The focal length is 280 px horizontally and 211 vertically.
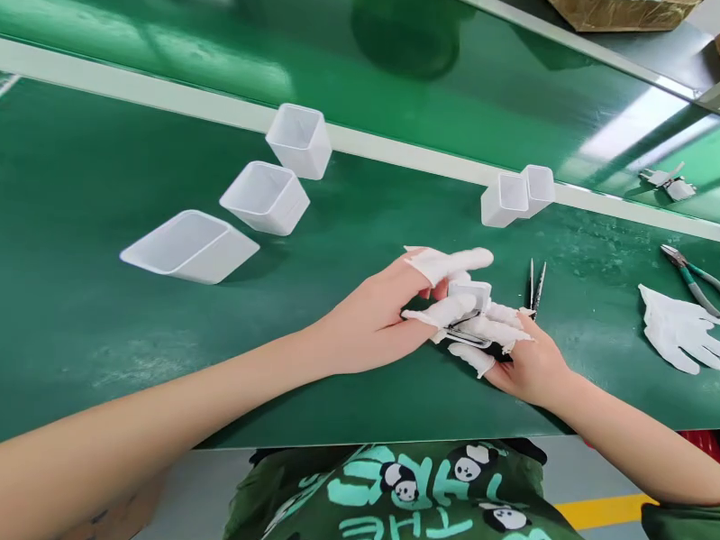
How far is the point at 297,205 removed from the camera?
295 mm

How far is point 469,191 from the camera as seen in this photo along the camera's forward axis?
314 millimetres

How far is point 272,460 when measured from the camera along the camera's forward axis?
0.402m

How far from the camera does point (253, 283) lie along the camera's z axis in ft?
0.997

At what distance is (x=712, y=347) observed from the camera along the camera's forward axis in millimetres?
222

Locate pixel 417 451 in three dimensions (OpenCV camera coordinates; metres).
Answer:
(0.055, 0.238, 0.282)

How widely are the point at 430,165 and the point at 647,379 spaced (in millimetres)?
409

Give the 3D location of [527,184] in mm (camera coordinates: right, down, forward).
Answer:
(164, -119, 252)

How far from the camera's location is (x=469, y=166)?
296 millimetres

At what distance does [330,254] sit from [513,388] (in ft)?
0.745

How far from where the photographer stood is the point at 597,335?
0.817 feet

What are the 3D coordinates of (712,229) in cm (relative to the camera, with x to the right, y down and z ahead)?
(55.5, -9.2, 28.1)

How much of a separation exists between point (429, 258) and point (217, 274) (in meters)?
0.174

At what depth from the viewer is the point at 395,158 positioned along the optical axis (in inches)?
12.33

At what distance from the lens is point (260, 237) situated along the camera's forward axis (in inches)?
12.37
